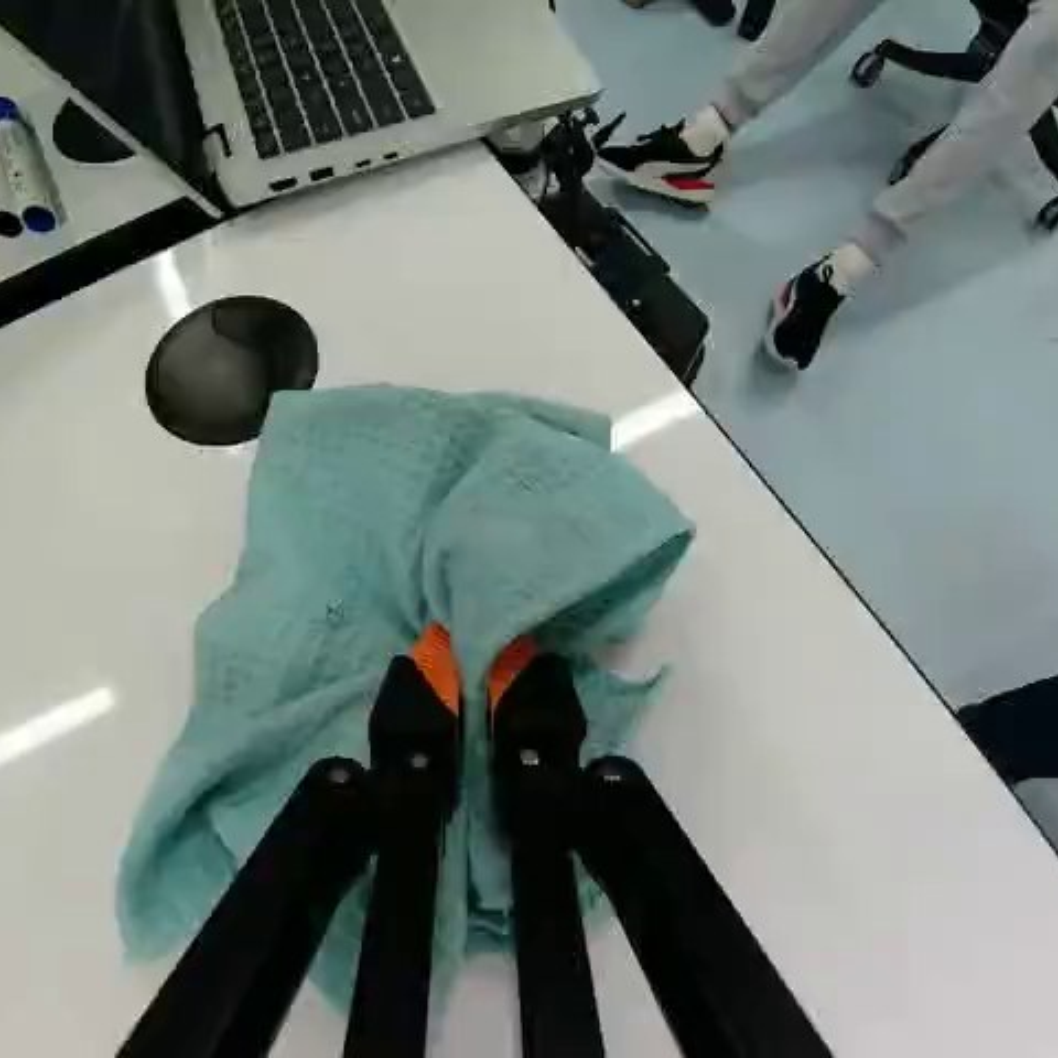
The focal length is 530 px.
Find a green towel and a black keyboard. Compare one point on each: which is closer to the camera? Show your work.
Green towel: pixel (486, 516), depth ≈ 15.6 cm
Black keyboard: pixel (325, 71), depth ≈ 31.2 cm
Comparison: 15.6 < 31.2
Closer to the camera: green towel
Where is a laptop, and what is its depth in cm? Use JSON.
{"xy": [261, 98], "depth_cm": 30.6}
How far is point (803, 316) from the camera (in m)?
1.099
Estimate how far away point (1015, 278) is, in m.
1.217
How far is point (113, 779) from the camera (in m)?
0.211
